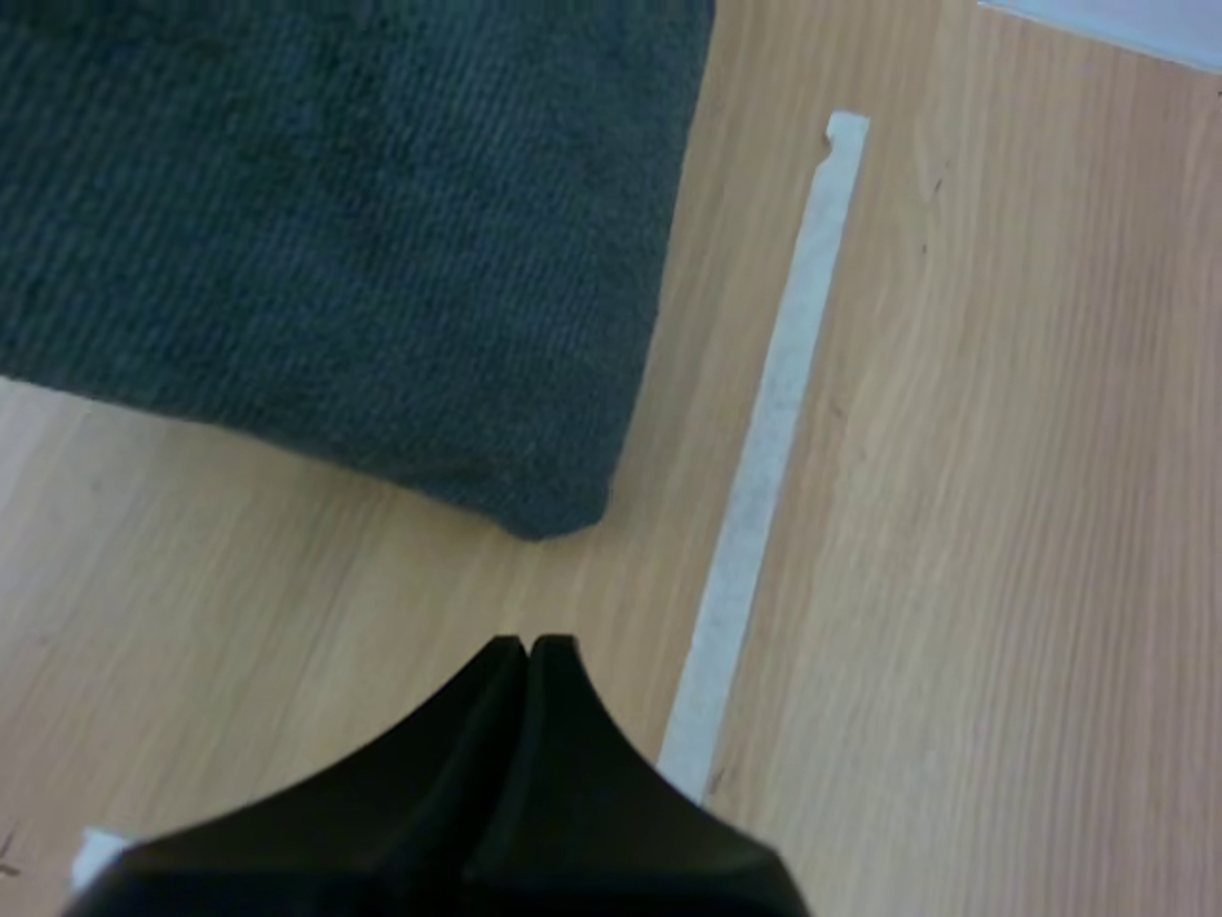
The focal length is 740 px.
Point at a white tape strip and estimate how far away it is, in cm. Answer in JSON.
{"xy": [718, 635], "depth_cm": 17.6}
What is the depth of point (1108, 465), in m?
0.20
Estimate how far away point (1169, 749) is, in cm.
17.6
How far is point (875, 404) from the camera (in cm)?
19.5
